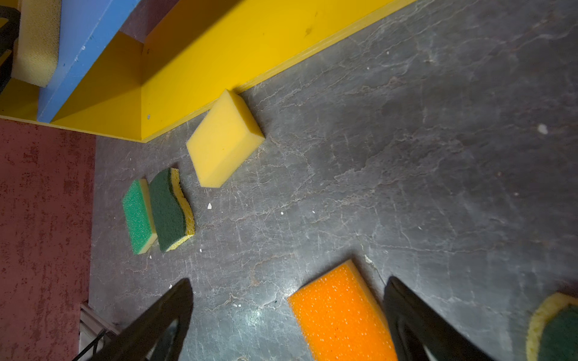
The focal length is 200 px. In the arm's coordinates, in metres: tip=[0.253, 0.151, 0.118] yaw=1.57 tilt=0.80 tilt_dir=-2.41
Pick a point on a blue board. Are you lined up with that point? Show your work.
Blue board: pixel (91, 19)
Going straight down, the gripper lands at: (354, 248)
Gap right in the image ≈ -0.163 m
Gap up in the image ≈ 0.178 m
Image right, in the arm's axes = (cos(yaw), sin(yaw)) = (cos(1.57), sin(1.57)) = (0.001, 1.000)
Image up, in the arm's axes = (-sin(yaw), cos(yaw)) = (-1.000, 0.001)
Move = gap right × image right + gap up × image up = -0.163 × (0.001, 1.000) + 0.178 × (-1.000, 0.001) = (-0.178, -0.163) m
Goal = tip + move = (0.253, 0.151) + (-0.178, -0.163) = (0.075, -0.012) m
Distance to move = √((-0.178)² + (-0.163)²) = 0.241 m
Lined up (within 0.02 m)? 0.241 ≥ 0.02, so no
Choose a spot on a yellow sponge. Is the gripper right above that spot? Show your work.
Yellow sponge: pixel (227, 137)
Going straight down, the gripper lands at: (354, 248)
Gap right in the image ≈ -0.132 m
Gap up in the image ≈ 0.108 m
Image right, in the arm's axes = (cos(yaw), sin(yaw)) = (cos(1.57), sin(1.57)) = (0.001, 1.000)
Image up, in the arm's axes = (-sin(yaw), cos(yaw)) = (-1.000, 0.001)
Move = gap right × image right + gap up × image up = -0.132 × (0.001, 1.000) + 0.108 × (-1.000, 0.001) = (-0.108, -0.132) m
Goal = tip + move = (0.253, 0.151) + (-0.108, -0.132) = (0.145, 0.019) m
Distance to move = √((-0.108)² + (-0.132)²) = 0.171 m
Lined up (within 0.02 m)? 0.171 ≥ 0.02, so no
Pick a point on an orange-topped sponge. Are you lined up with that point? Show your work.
Orange-topped sponge: pixel (338, 312)
Going straight down, the gripper lands at: (354, 248)
Gap right in the image ≈ -0.009 m
Gap up in the image ≈ -0.046 m
Image right, in the arm's axes = (cos(yaw), sin(yaw)) = (cos(1.57), sin(1.57)) = (0.001, 1.000)
Image up, in the arm's axes = (-sin(yaw), cos(yaw)) = (-1.000, 0.001)
Move = gap right × image right + gap up × image up = -0.009 × (0.001, 1.000) + (-0.046) × (-1.000, 0.001) = (0.046, -0.009) m
Goal = tip + move = (0.253, 0.151) + (0.046, -0.009) = (0.299, 0.142) m
Distance to move = √(0.046² + (-0.009)²) = 0.047 m
Lined up (within 0.02 m)? 0.047 ≥ 0.02, so no
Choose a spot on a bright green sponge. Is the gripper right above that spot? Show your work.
Bright green sponge: pixel (137, 198)
Going straight down, the gripper lands at: (354, 248)
Gap right in the image ≈ -0.386 m
Gap up in the image ≈ 0.041 m
Image right, in the arm's axes = (cos(yaw), sin(yaw)) = (cos(1.57), sin(1.57)) = (0.001, 1.000)
Image up, in the arm's axes = (-sin(yaw), cos(yaw)) = (-1.000, 0.001)
Move = gap right × image right + gap up × image up = -0.386 × (0.001, 1.000) + 0.041 × (-1.000, 0.001) = (-0.041, -0.386) m
Goal = tip + move = (0.253, 0.151) + (-0.041, -0.386) = (0.212, -0.235) m
Distance to move = √((-0.041)² + (-0.386)²) = 0.388 m
Lined up (within 0.02 m)? 0.388 ≥ 0.02, so no
